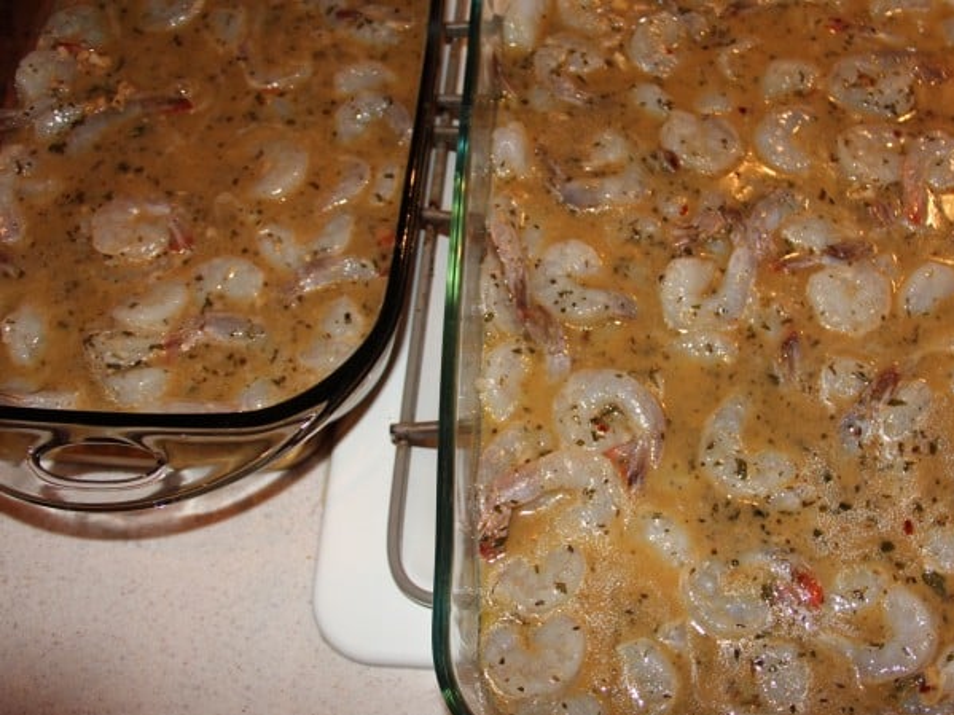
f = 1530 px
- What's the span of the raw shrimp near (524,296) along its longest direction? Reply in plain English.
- The longest measurement of the raw shrimp near (524,296) is around 2.5 inches.
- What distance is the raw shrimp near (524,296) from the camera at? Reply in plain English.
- The scene depth at the raw shrimp near (524,296) is 21.6 inches.
